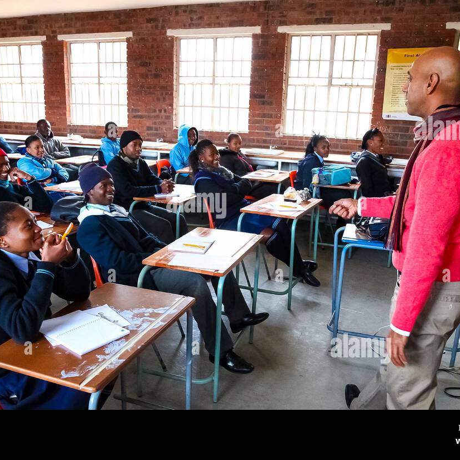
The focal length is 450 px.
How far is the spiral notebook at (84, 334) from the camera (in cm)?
162.8
